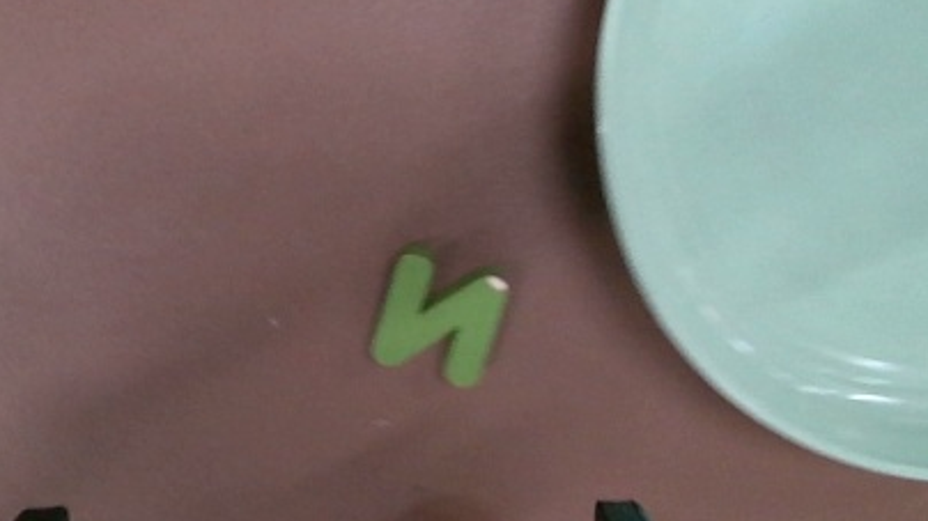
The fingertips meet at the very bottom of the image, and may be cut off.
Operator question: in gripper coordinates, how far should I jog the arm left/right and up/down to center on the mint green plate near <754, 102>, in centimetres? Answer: 10.3 centimetres to the right, 7.6 centimetres up
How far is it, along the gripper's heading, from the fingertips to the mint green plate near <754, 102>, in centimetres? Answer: around 6.7 centimetres
